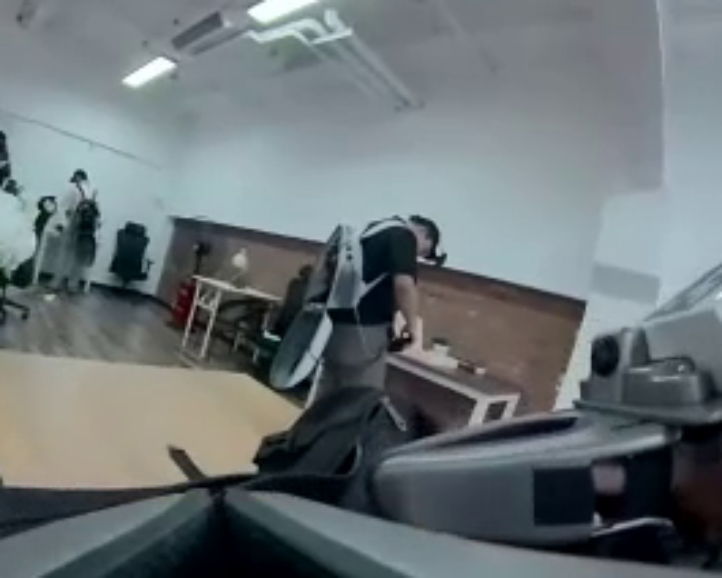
I want the one farther from the camera, point (284, 115) or point (77, 303). Return JSON.
Answer: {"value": "point (284, 115)"}
Compute the depth of point (25, 325) in camera coordinates. [metres] Return JSON.
Answer: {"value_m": 2.50}
I wonder if point (407, 55) is further away from the camera than point (570, 500). Return JSON.
Answer: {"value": true}
